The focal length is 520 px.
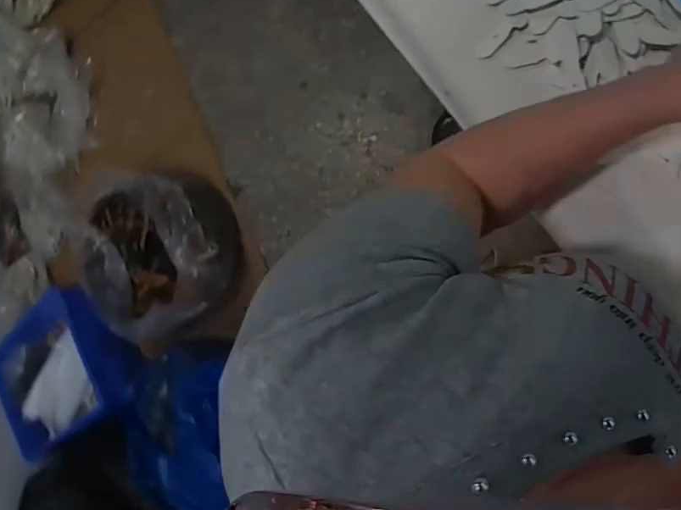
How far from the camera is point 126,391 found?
1280 millimetres

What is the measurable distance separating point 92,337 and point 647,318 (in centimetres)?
144.0

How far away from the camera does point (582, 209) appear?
43.2cm

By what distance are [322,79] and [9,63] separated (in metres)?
1.580

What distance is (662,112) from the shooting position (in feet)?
1.055

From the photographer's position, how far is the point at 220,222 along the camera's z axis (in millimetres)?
1292

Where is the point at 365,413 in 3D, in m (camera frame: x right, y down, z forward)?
(0.008, 0.059, 0.189)

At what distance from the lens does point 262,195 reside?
1393 millimetres

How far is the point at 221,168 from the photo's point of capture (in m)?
1.450

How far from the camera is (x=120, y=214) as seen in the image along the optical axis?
143.7cm

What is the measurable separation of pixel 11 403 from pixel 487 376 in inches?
70.18

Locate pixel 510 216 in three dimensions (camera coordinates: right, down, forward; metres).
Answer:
(0.130, -0.029, 0.387)

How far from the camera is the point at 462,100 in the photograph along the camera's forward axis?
19.57 inches

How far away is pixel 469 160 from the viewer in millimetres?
368

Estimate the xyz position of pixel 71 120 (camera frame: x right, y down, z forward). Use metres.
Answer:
(-0.978, -0.439, 1.641)
